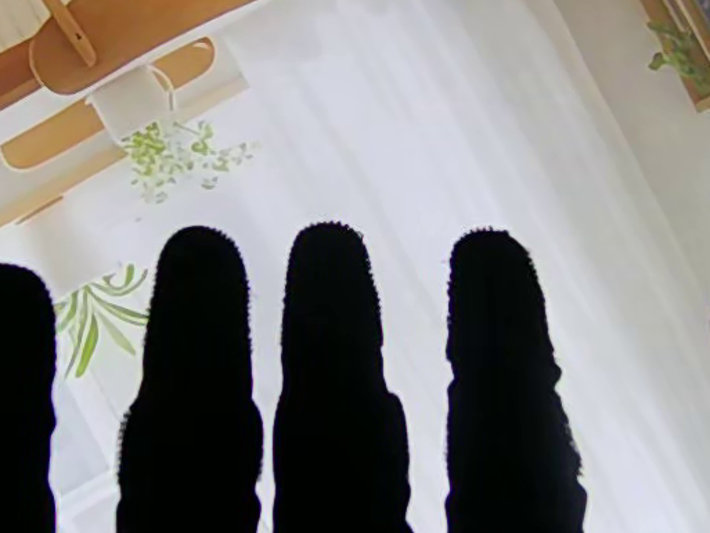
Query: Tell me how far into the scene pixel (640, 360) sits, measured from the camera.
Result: The depth is 54.3 centimeters.
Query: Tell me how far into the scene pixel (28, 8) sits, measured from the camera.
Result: The depth is 46.4 centimeters.
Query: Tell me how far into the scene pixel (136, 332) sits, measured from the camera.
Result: The depth is 47.0 centimeters.
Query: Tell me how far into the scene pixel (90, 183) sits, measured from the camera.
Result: The depth is 46.8 centimeters.
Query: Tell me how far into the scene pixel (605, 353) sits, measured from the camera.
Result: The depth is 53.6 centimeters.
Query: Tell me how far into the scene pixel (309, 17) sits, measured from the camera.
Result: The depth is 48.9 centimeters.
